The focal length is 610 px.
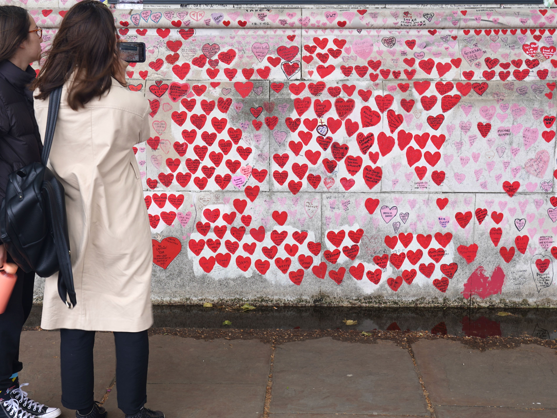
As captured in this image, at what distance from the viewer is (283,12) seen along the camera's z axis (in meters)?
4.16

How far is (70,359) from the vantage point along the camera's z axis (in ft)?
8.63

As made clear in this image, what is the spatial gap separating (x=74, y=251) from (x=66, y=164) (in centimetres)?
36

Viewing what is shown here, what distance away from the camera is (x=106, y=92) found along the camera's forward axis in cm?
241

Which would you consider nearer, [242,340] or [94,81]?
[94,81]

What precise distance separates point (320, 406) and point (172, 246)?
5.67 ft

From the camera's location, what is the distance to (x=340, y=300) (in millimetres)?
4329

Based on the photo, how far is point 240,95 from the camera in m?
4.13

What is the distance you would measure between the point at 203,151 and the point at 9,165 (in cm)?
179

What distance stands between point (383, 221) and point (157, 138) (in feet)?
5.43

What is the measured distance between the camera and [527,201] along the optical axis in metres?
4.19

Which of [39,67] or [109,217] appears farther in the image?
[39,67]

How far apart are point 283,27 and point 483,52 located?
137 centimetres

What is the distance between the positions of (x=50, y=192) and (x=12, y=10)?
81 centimetres

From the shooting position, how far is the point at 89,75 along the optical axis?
2377mm

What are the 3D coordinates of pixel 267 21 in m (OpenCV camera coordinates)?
(-0.08, -1.30, 4.16)

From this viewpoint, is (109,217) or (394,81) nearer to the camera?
(109,217)

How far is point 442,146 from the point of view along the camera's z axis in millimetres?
4161

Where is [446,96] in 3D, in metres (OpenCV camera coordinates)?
(1.13, -0.76, 4.09)

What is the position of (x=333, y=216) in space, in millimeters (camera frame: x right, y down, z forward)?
(382, 53, 4240)

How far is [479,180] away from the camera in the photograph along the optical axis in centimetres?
419
